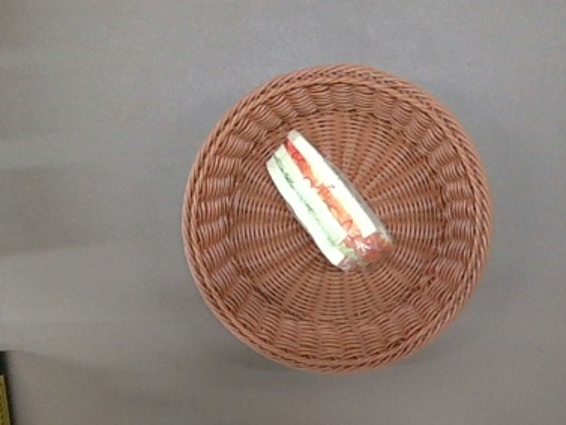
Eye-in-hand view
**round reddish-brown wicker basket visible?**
Yes.

